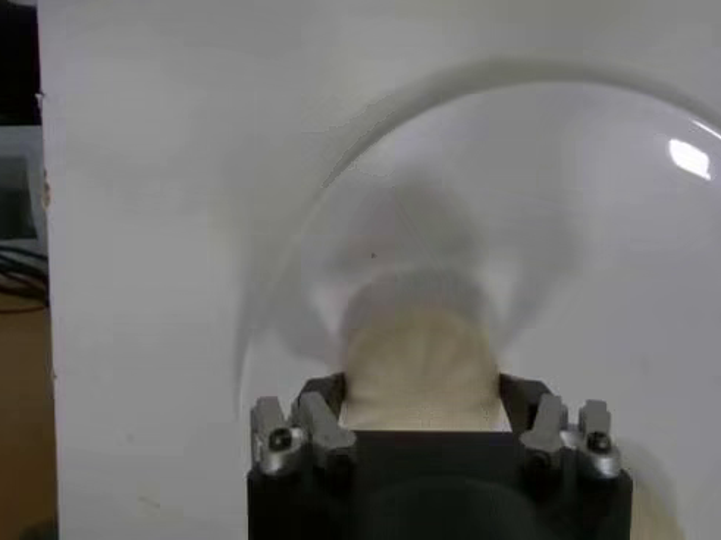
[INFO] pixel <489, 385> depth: 22.5 cm
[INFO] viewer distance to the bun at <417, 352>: 23.0 cm
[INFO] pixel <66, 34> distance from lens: 25.2 cm
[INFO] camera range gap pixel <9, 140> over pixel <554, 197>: 50.0 cm
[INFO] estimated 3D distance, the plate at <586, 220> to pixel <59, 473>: 29.6 cm
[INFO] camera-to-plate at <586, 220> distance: 24.4 cm
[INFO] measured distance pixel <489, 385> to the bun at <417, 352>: 3.8 cm
